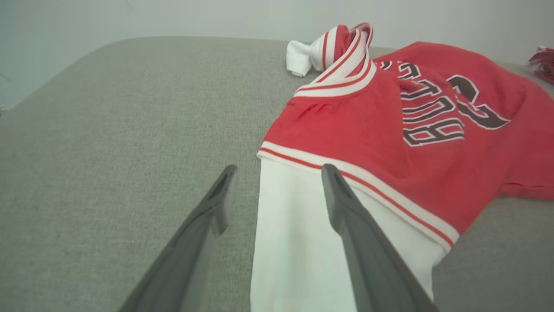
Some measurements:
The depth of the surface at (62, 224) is 14.2cm.
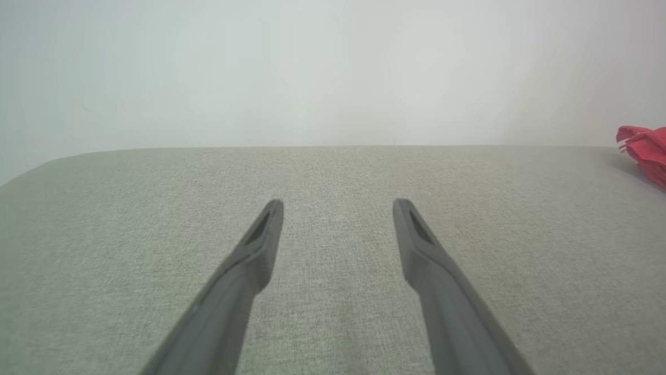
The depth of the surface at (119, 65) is 44.2cm.
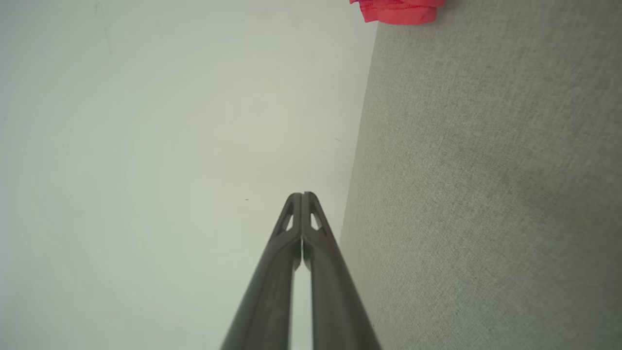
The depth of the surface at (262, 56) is 50.0cm.
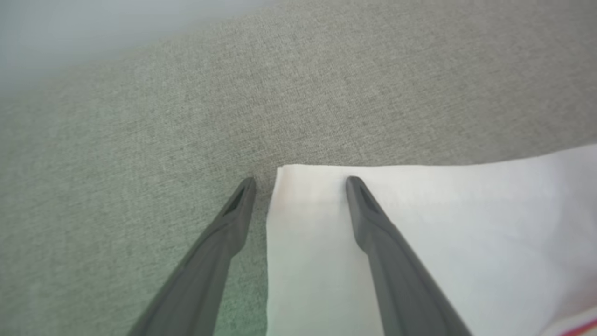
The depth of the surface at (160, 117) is 12.5cm.
